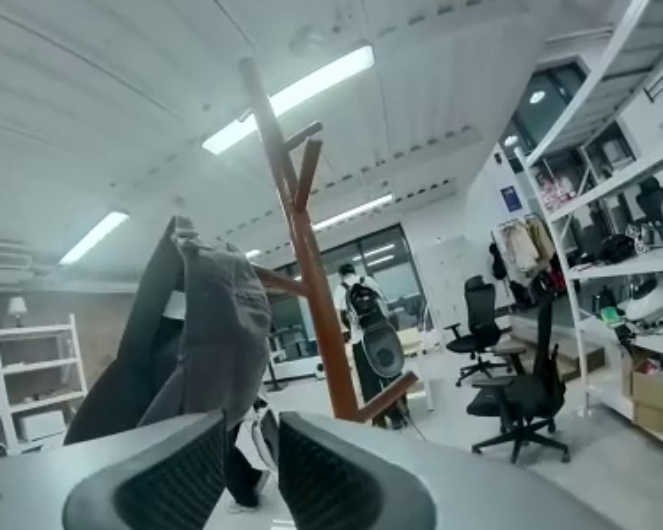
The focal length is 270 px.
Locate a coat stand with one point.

(298, 250)

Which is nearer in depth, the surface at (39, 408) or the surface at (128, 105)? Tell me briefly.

The closer one is the surface at (128, 105).

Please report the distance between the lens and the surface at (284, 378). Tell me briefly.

The camera is 5.41 meters from the surface at (284, 378).

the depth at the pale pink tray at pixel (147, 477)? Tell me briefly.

I can't find the pale pink tray in this picture.

